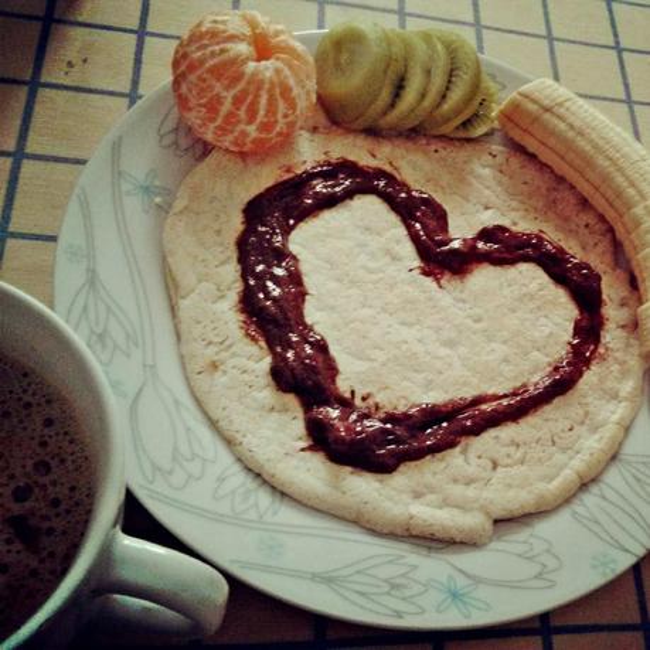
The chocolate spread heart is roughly 13.7 cm across.
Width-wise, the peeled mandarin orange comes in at 5.6 cm.
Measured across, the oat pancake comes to 19.0 cm.
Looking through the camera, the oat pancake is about 46.8 cm away.
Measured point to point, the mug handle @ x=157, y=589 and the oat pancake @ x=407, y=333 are 18.1 cm apart.
